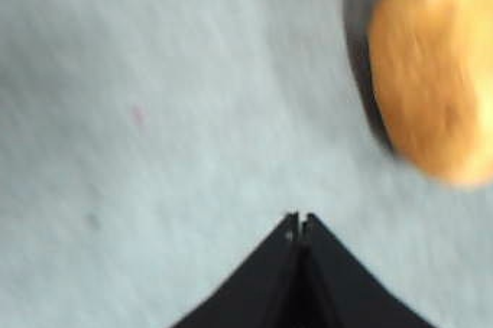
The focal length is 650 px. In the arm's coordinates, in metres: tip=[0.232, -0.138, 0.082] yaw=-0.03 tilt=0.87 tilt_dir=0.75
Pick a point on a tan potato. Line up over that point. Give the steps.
Tan potato: at (454, 52)
Going straight down, the gripper lands at: (137, 240)
Error right in the image ≈ 0.086 m
Error up in the image ≈ 0.061 m
Image right, in the arm's axes = (cos(yaw), sin(yaw)) = (cos(-0.03), sin(-0.03)) = (1.000, -0.030)
Image up, in the arm's axes = (-sin(yaw), cos(yaw)) = (0.030, 1.000)
Move = error right × image right + error up × image up = 0.086 × (1.000, -0.030) + 0.061 × (0.030, 1.000) = (0.088, 0.058) m
Target = tip + move = (0.232, -0.138) + (0.088, 0.058) = (0.320, -0.080) m
Length of the move = √(0.088² + 0.058²) = 0.105 m
Lined up to begin with (within 0.02 m)? 0.105 ≥ 0.02, so no
